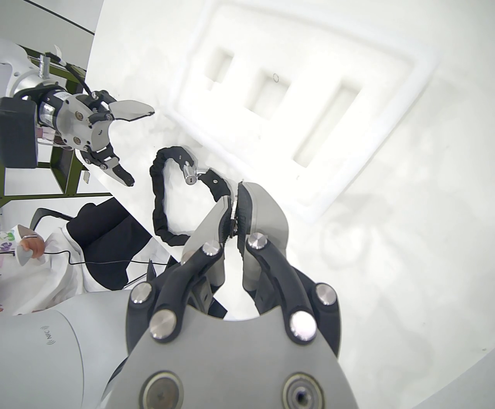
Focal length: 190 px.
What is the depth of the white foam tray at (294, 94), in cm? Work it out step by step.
True size ≈ 21.3 cm
Edges: (227, 162), (337, 15)
Apparent size = √((337 - 227)² + (162 - 15)²) = 184 px
Depth = focal length · true size / apparent size = 190 · 21.3 / 184 = 22.0 cm
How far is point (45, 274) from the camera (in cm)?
69.0
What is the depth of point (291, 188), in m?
0.229
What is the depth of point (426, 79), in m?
0.151
